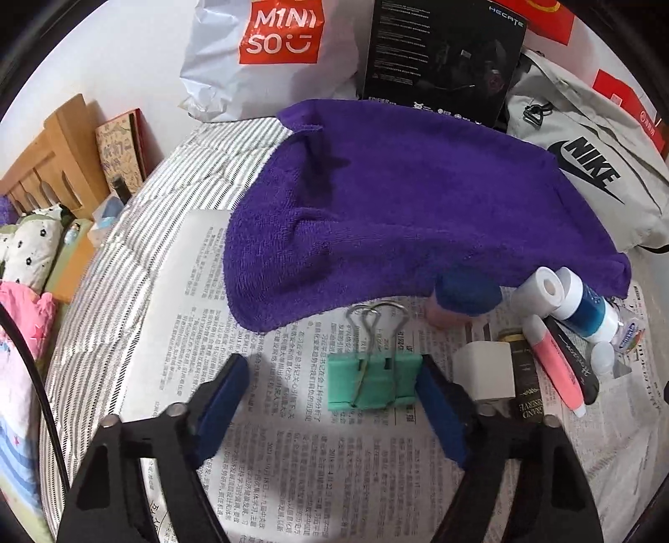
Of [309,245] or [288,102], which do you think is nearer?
[309,245]

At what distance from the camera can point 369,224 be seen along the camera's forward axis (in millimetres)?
119

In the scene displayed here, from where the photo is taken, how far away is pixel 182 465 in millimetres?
46

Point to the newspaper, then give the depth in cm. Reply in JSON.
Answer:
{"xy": [293, 460], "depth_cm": 9.5}

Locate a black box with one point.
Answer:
(439,54)

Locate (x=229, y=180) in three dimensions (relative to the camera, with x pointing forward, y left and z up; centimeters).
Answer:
(19.7, 8.8, 9.5)

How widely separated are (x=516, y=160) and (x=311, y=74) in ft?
0.903

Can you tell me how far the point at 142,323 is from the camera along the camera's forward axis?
0.125 m

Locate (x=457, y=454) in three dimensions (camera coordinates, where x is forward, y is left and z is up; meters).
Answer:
(0.061, -0.040, -0.052)

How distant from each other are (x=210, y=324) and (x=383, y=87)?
358 millimetres

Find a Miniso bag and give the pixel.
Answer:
(268, 54)

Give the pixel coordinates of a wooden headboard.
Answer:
(46, 167)

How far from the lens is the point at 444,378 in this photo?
9.1 cm

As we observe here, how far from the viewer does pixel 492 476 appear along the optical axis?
0.042 m

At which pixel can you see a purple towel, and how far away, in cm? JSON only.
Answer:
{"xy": [397, 201], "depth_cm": 17.9}

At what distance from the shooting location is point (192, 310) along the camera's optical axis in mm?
130

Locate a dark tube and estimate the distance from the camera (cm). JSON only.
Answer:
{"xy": [527, 384], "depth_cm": 10.5}

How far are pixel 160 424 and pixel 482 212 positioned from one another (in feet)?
0.798

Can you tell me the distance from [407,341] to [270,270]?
0.078 m

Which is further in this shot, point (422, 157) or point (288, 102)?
point (288, 102)

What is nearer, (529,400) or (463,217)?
(529,400)

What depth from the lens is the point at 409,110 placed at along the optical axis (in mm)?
223

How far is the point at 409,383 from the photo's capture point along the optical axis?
0.106 meters
